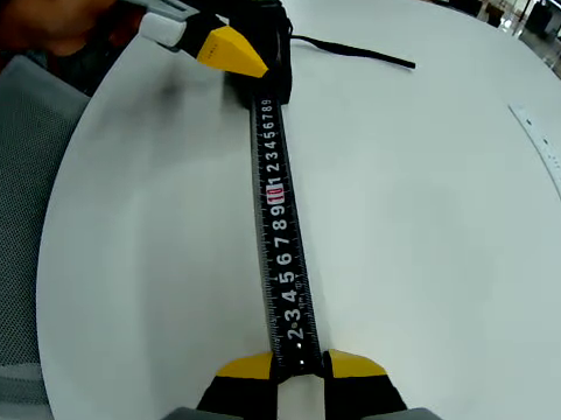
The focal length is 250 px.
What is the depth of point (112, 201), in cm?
15.9
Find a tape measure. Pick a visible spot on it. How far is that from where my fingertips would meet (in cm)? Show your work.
Where the fingertips would meet: pixel (310, 348), depth: about 12.5 cm
Tape measure: pixel (290, 317), depth: about 11.4 cm
Forward = object depth - fingertip depth = 11.4 - 12.5 = -1.1 cm
Right of the fingertips: about -1.0 cm
Down from the fingertips: about -2.3 cm
Total distance = sqrt(forward^2 + right^2 + down^2) = sqrt((-1.1)^2 + (-1.0)^2 + (-2.3)^2) = 2.7 cm
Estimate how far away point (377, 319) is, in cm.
13.1
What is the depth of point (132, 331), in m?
0.127
